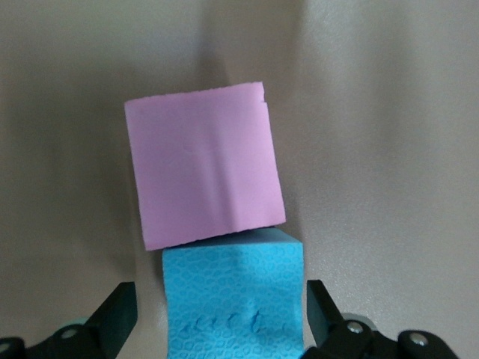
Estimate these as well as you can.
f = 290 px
The lateral move that lines the hand up with the light blue block at (233, 286) is 7 mm to the right.
To point right at the pink foam cube at (202, 143), I need to shift 6 mm to the left and 80 mm up.
